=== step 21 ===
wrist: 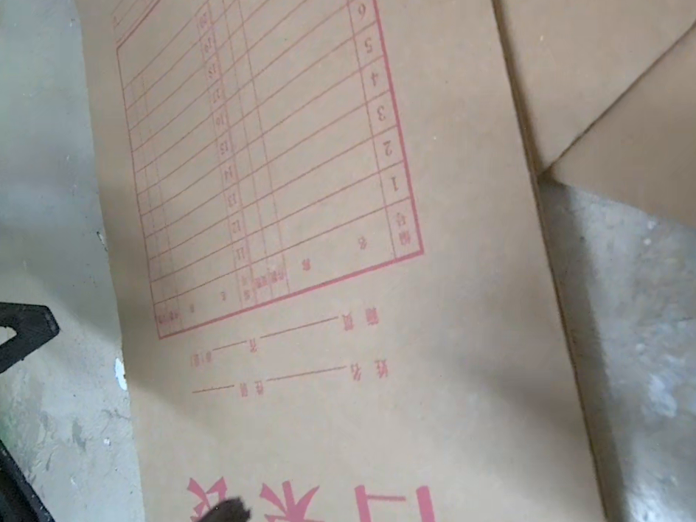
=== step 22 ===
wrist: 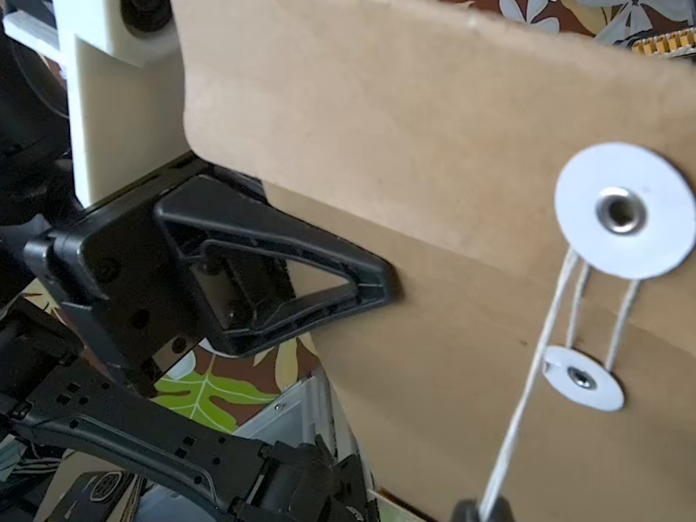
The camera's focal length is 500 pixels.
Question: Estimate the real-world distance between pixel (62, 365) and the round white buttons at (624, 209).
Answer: 20.8 inches

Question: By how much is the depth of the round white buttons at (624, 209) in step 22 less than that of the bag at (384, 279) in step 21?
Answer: 2.7 inches

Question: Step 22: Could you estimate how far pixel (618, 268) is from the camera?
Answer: 3.7 inches

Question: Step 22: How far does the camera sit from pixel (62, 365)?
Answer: 20.4 inches

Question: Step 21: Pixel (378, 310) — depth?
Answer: 6.2 inches

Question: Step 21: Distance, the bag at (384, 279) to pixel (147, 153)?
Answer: 6.4 inches

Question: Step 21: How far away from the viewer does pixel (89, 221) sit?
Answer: 13.4 inches

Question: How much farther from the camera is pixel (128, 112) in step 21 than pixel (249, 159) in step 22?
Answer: 5.2 inches

